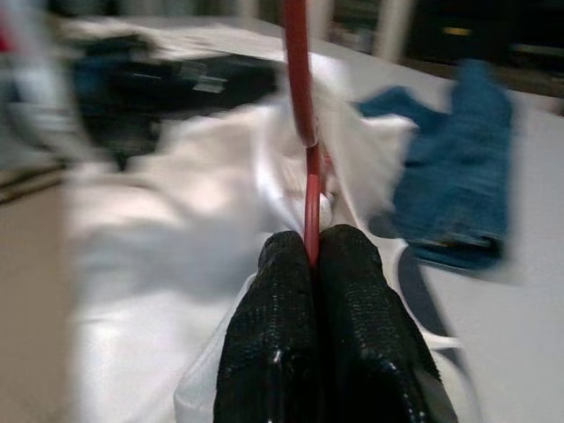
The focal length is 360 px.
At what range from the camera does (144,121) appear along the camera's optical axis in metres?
0.187

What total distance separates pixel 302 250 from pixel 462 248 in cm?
21.7

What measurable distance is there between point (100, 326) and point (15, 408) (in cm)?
90.0

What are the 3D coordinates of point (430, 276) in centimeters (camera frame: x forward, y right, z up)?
(24.6, 10.3, -4.7)

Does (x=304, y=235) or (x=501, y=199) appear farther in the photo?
(x=501, y=199)

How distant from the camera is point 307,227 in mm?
89

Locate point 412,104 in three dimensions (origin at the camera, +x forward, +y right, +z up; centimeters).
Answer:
(48.9, 18.2, 14.6)

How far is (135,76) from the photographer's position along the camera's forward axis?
0.550ft

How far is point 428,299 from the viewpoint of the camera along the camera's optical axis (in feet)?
0.699

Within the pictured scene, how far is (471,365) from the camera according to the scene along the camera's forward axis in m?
0.193

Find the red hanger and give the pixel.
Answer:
(304, 132)

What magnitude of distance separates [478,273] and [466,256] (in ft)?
0.048

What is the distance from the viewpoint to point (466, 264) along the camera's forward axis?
24.9cm

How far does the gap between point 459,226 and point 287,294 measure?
255 millimetres

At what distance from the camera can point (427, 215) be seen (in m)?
0.292

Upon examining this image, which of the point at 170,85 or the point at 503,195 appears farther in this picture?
the point at 503,195

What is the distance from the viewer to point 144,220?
22.6 cm
